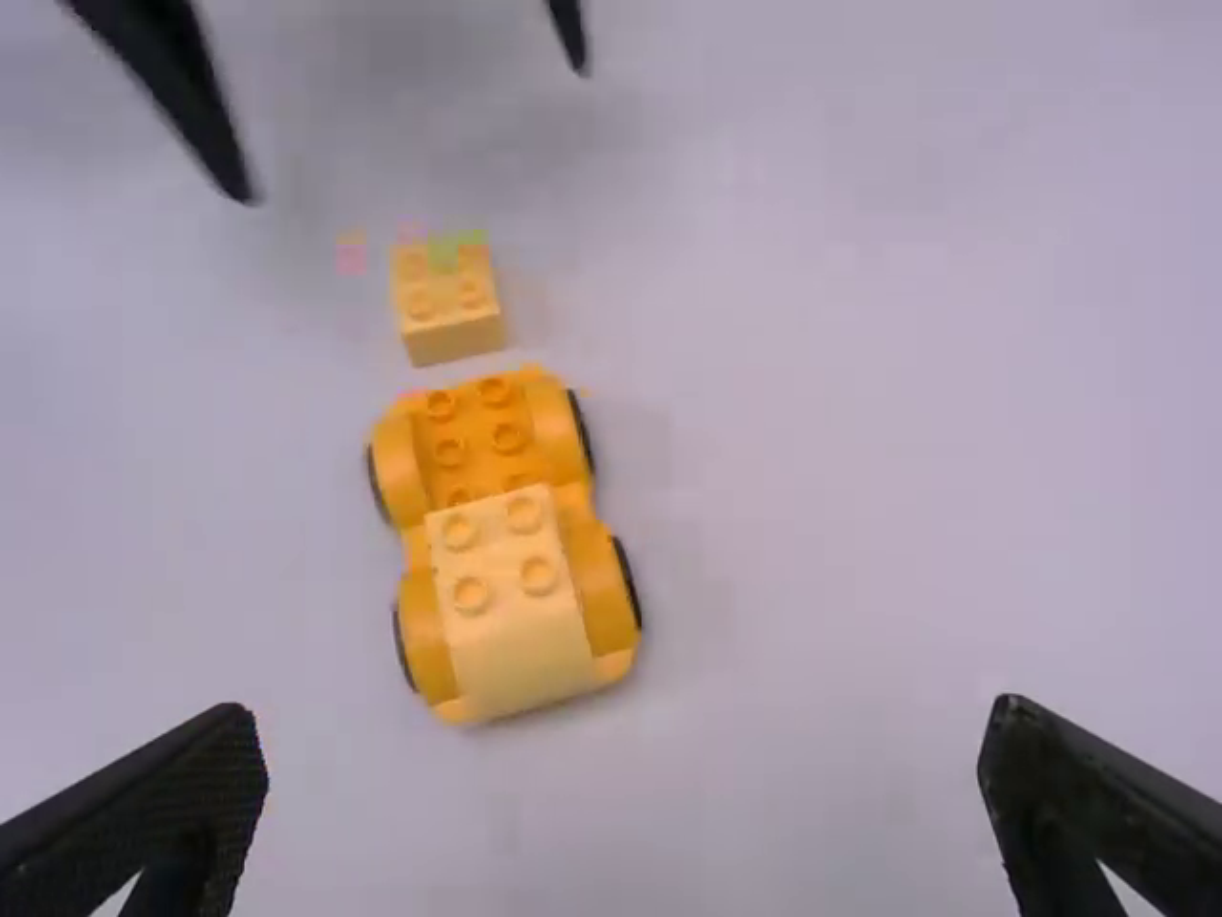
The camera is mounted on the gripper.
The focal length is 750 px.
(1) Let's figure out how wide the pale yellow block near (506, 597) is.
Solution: Around 3.0 cm across.
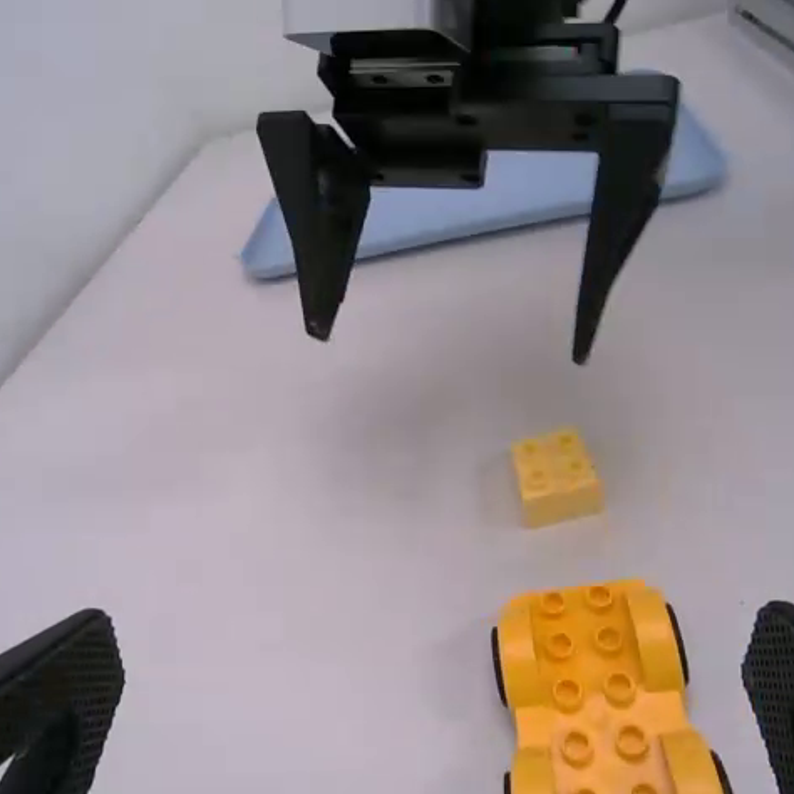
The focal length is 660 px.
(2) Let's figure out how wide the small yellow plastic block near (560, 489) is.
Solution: Around 3.2 cm across.
